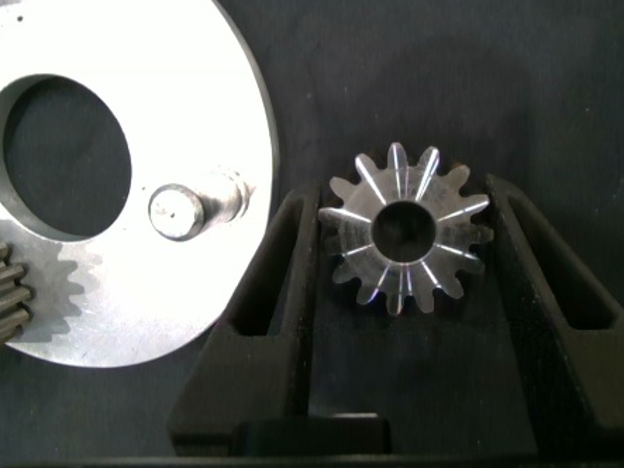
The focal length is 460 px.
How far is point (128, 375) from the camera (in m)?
0.159
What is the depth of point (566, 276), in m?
0.088
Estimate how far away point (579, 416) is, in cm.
6.5
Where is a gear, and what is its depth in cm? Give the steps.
Location: (407, 233)
Edges: (396, 142), (415, 301)
Span in pixels = sqrt((415 - 396)^2 + (301 - 142)^2) = 160 px
Real span ≈ 4.1 cm
Distance = focal length * real span / span in pixels = 460 * 4.1 / 160 = 11.8 cm
